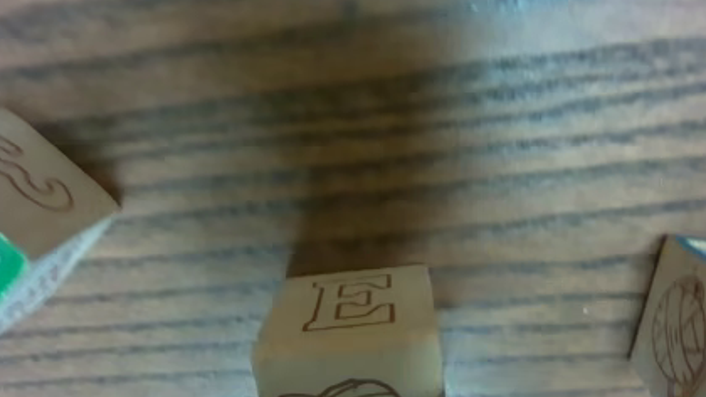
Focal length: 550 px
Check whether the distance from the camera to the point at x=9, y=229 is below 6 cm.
No
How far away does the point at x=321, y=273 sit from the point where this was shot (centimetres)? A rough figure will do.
11 cm
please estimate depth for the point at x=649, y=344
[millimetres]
106 mm
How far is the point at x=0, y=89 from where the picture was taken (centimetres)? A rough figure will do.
11 cm
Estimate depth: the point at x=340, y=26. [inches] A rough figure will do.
4 in
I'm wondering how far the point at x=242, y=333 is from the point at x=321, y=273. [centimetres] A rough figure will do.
2 cm
